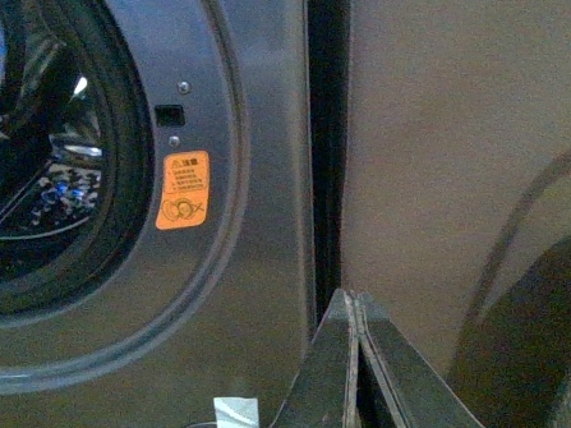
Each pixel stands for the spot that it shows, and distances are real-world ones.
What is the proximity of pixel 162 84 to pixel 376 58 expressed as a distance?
13.7 centimetres

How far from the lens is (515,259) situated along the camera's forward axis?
0.403m

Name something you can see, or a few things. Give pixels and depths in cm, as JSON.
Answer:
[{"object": "orange sticker", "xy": [183, 191], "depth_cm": 35.7}, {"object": "brown wall", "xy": [501, 69], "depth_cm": 31.8}]

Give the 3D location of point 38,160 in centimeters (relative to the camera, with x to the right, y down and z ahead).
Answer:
(-40.4, -8.9, 83.6)

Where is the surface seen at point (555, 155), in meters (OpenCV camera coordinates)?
(0.190, -0.041, 0.350)

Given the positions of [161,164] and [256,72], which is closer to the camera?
[256,72]

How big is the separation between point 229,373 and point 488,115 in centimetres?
30.0

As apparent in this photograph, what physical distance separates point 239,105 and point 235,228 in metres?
0.094

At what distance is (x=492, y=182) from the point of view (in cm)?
36.6

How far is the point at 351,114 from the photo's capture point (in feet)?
1.140

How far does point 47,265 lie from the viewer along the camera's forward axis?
41.0cm

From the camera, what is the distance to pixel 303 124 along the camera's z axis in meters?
0.334

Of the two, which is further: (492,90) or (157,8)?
(492,90)

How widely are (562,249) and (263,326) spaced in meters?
0.245

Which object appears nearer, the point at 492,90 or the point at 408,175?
the point at 492,90

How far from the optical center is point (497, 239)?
394mm

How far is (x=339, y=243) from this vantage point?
1.367ft

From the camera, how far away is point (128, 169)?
353 mm
